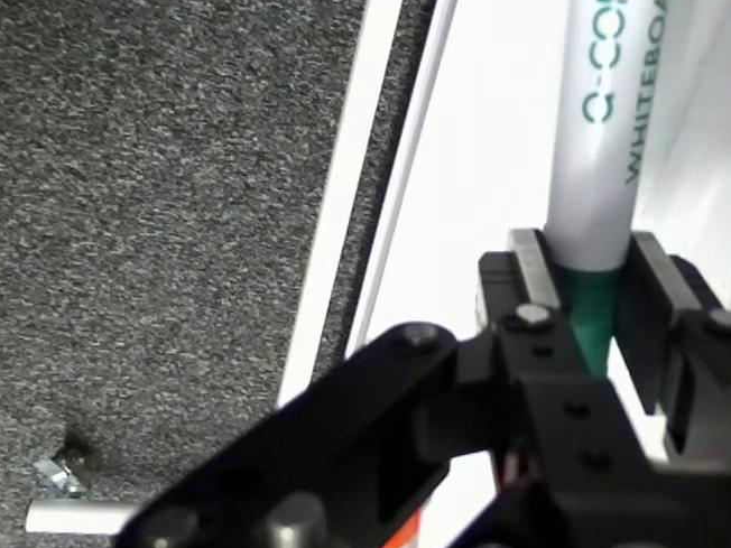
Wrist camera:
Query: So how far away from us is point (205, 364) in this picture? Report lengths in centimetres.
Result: ~103.1 cm.
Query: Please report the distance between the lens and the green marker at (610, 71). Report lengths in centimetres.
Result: ~14.2 cm.
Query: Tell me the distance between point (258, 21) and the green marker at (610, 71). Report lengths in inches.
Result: ~28.7 in.
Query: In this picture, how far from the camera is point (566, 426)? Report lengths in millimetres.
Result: ~96 mm.
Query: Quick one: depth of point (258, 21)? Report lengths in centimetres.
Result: ~81.4 cm.
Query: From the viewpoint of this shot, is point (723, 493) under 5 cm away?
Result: No.
